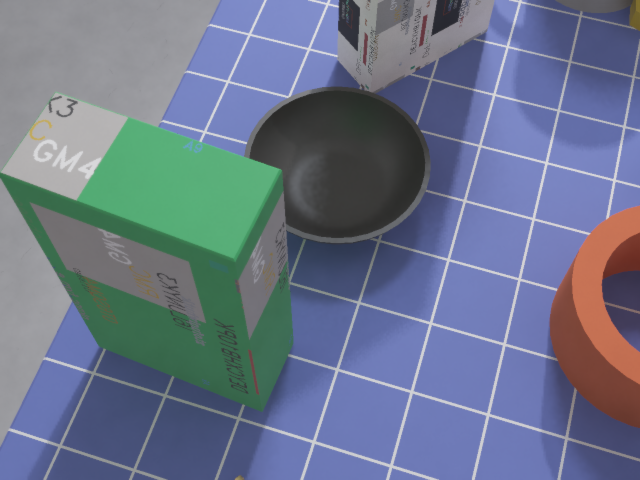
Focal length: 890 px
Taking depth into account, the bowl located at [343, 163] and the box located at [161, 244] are 21.8 cm apart.
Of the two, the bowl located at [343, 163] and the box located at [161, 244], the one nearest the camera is the box.
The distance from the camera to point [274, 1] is 58.1 cm.
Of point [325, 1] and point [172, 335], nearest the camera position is point [172, 335].
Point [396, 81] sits 54.8 cm from the camera.
